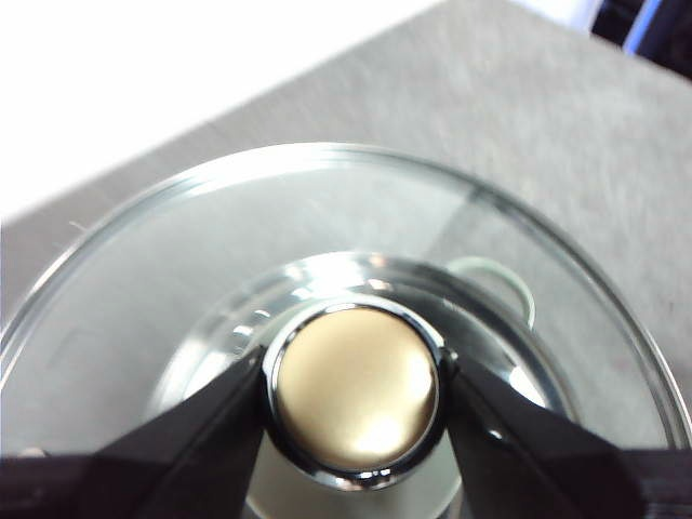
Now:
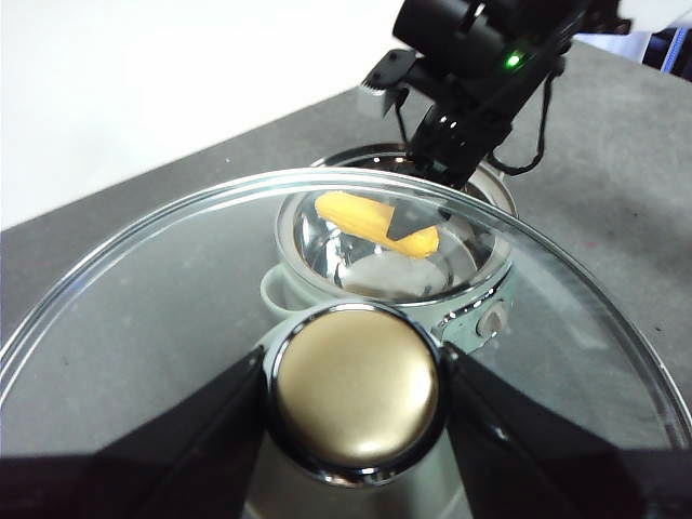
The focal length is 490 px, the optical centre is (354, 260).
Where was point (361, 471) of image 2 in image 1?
moved
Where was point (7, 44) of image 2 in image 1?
out of view
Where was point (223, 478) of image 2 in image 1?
on the gripper
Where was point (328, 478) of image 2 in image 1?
moved
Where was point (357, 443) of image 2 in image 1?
moved
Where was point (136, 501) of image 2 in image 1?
on the gripper
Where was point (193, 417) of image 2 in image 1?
on the gripper
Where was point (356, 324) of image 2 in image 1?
moved
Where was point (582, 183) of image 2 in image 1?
[595, 250]
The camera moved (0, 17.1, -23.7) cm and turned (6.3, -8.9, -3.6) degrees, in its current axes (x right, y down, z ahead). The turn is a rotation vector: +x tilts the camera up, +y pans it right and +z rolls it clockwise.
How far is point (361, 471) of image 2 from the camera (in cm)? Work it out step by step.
Same point in image 1: it moved, so can't triangulate
Depth ≈ 9.7 cm
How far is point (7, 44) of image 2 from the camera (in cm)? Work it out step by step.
Same point in image 1: out of view, so can't triangulate
Depth ≈ 57.1 cm
